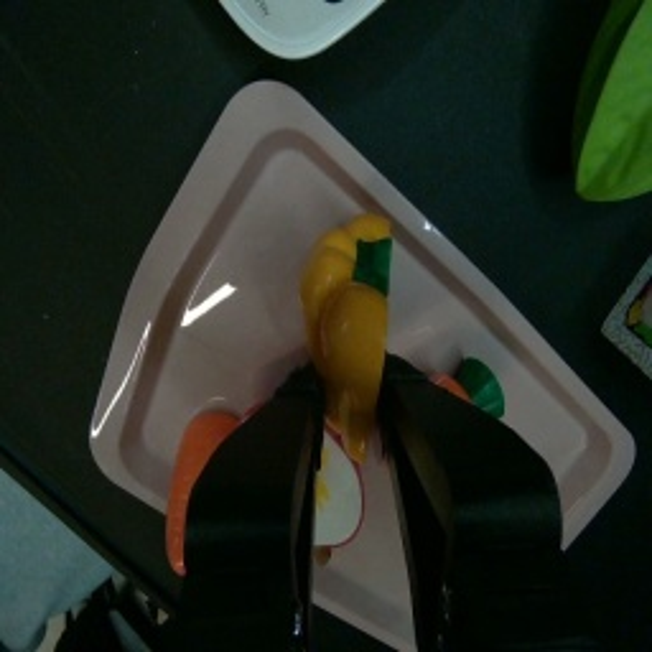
The spot at (413,319) is at a depth of six inches.
